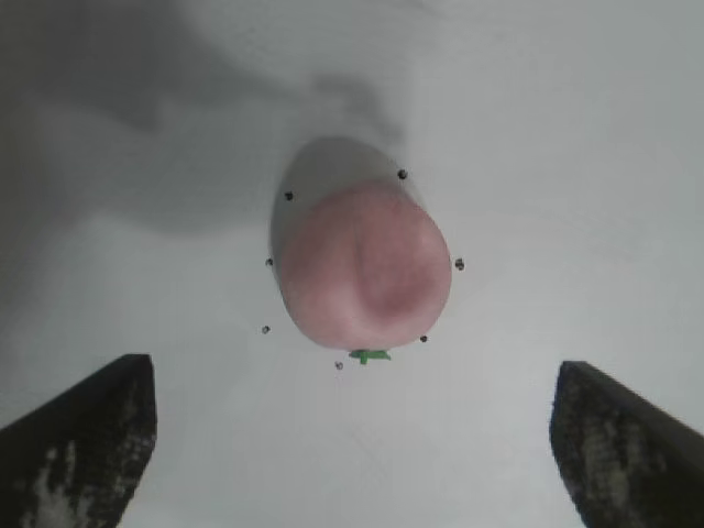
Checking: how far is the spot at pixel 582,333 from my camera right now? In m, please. 0.244 meters
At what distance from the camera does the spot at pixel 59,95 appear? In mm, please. 236 millimeters
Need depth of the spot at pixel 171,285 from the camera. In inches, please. 9.6 inches
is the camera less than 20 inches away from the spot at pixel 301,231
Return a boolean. true
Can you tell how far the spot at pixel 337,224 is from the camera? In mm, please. 205 millimeters
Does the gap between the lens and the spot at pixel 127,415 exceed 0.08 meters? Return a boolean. true
